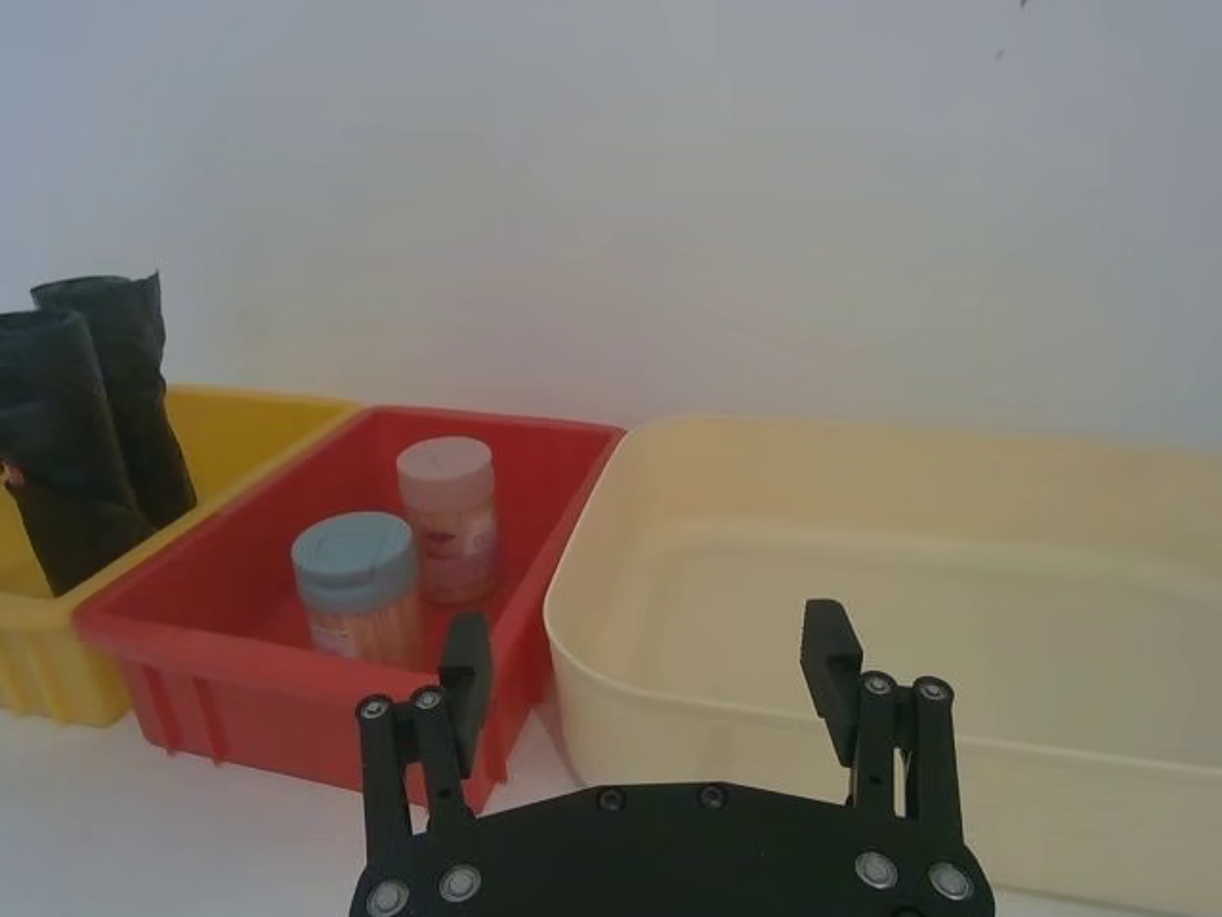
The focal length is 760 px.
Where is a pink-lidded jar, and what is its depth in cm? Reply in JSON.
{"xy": [447, 478], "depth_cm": 38.1}
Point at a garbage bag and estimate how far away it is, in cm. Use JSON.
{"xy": [121, 306], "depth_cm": 41.2}
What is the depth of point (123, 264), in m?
0.593
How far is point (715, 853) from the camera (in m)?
0.102
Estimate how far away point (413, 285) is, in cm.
54.8
